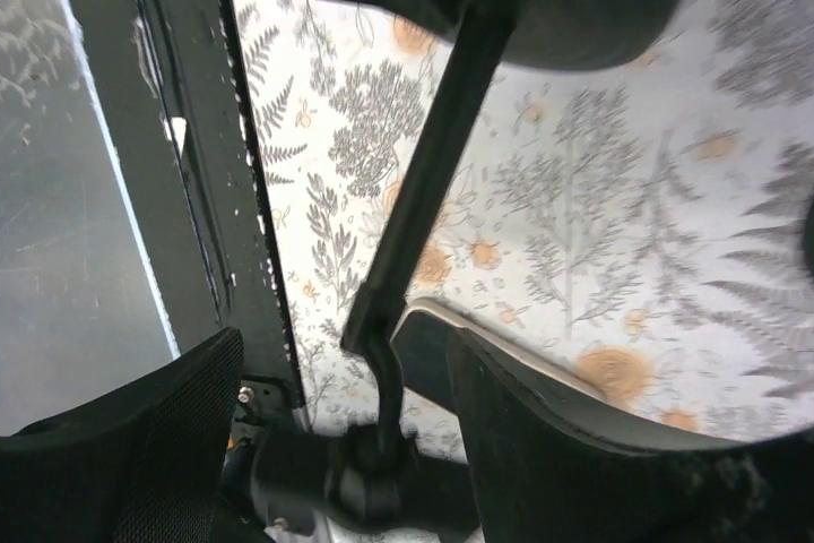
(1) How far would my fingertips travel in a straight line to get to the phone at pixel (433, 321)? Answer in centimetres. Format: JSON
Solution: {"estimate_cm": 19.9}
